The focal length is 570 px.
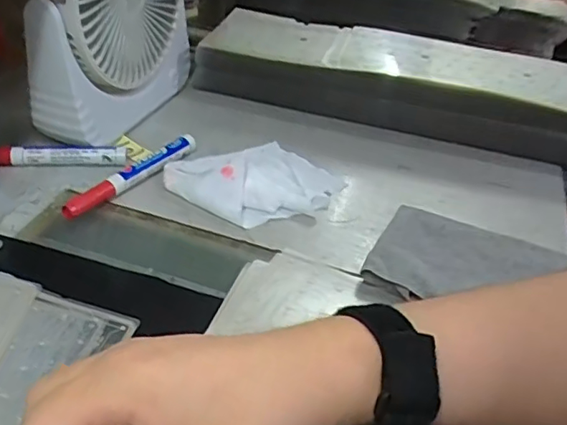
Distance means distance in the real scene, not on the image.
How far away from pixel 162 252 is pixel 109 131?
160 millimetres

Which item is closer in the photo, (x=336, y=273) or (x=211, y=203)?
(x=336, y=273)

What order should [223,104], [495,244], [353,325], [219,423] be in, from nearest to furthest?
[219,423] < [353,325] < [495,244] < [223,104]

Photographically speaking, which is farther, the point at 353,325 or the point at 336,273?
the point at 336,273

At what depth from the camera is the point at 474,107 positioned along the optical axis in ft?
1.796

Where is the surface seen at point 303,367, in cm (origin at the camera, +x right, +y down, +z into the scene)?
(0.8, 6.5, 24.1)

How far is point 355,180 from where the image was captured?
0.507 metres

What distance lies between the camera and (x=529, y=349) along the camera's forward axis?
263mm

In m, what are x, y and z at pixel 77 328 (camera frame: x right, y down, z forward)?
(-0.125, 0.071, 0.333)

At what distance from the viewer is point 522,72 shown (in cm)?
58.8

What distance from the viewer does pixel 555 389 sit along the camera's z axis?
26.8 cm

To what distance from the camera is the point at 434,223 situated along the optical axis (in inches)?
17.86

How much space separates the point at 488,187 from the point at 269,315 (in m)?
0.262

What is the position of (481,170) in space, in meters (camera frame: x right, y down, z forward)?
(0.180, -0.039, 0.541)

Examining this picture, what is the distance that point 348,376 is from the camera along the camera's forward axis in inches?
9.47

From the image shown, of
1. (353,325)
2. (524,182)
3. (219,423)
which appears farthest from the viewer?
(524,182)

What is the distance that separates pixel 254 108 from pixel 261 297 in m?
0.289

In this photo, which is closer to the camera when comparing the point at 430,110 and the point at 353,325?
the point at 353,325

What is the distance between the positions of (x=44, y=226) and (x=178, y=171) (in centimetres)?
11.9

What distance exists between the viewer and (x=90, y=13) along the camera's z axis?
0.429 meters

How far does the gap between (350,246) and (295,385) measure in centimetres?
20.6

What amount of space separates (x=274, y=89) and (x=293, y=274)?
0.266 metres

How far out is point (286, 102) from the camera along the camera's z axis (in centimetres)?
60.5
